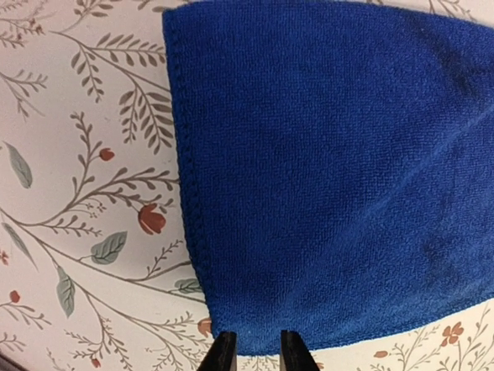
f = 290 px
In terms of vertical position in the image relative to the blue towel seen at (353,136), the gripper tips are further down.
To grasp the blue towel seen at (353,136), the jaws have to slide right.
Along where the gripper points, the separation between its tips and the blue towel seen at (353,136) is 41 mm.
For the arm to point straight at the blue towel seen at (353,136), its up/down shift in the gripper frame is 64 mm up.
